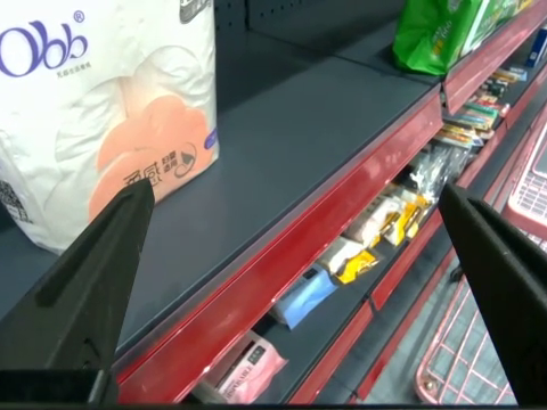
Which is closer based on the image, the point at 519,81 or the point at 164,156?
the point at 164,156

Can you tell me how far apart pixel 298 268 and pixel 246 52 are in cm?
34.6

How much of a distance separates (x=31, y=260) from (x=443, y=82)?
1.456 feet

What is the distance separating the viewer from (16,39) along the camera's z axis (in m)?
0.16

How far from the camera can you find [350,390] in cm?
95.8

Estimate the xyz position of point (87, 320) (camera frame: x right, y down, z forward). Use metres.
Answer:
(-0.040, 0.025, 0.080)

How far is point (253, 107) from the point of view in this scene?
0.41m

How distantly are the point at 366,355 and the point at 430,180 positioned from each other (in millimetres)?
496

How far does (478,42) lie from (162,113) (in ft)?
1.38

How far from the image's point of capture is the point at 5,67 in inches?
6.35

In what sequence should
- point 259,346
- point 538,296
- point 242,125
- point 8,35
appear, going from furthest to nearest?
1. point 259,346
2. point 242,125
3. point 8,35
4. point 538,296

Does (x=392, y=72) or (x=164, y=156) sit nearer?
(x=164, y=156)

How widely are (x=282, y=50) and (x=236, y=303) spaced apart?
1.278 ft

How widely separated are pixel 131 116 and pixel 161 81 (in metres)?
0.03

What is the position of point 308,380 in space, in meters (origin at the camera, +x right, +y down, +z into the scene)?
(0.056, 0.292, 0.621)

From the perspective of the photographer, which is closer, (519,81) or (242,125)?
(242,125)

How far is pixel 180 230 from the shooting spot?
277 millimetres

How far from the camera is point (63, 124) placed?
0.636 ft

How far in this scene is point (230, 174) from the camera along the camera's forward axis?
0.32 meters

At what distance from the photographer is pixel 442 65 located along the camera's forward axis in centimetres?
44.1

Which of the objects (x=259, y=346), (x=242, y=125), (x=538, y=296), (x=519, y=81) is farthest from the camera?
(x=519, y=81)

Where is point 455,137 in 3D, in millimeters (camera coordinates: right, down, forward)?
(510, -192, 1068)

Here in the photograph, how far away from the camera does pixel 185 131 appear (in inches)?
10.53
